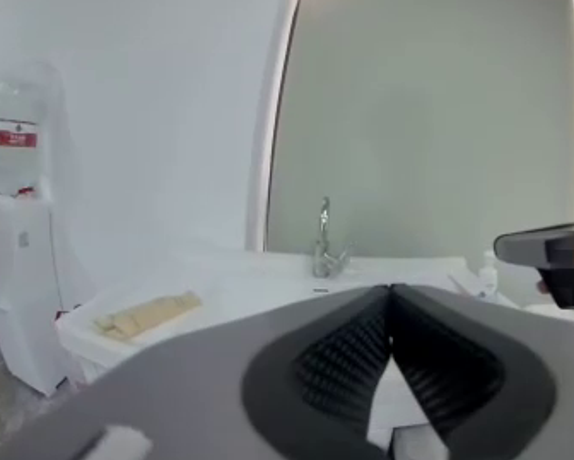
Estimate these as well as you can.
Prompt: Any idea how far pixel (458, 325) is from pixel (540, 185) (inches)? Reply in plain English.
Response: About 52.2 inches.

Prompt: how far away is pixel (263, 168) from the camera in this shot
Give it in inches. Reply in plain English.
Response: Roughly 39.0 inches.

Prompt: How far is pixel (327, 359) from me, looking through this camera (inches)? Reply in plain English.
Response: It's about 2.9 inches away.

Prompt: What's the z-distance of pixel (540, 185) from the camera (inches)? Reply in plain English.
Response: The camera is 31.3 inches from pixel (540, 185).

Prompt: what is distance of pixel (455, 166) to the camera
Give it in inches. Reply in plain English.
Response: 34.0 inches.

